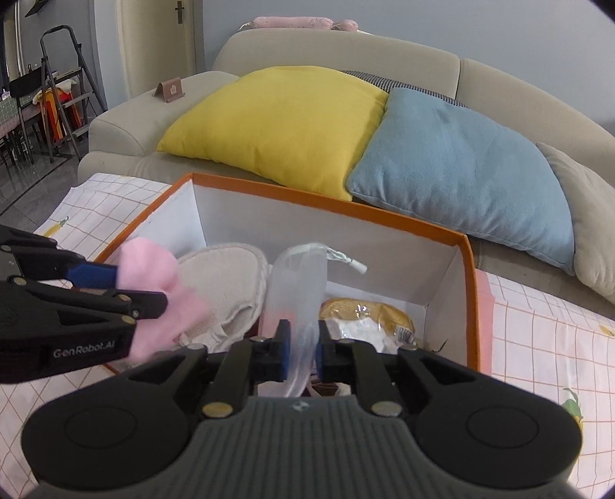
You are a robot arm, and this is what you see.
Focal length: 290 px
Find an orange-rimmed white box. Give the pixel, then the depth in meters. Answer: column 327, row 203, 0.26 m
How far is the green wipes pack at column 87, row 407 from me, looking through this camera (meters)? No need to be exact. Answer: This photo doesn't show any green wipes pack.
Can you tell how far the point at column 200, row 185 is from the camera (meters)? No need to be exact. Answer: I'd estimate 0.29 m.
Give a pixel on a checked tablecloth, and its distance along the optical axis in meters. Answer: column 538, row 345, 0.26 m
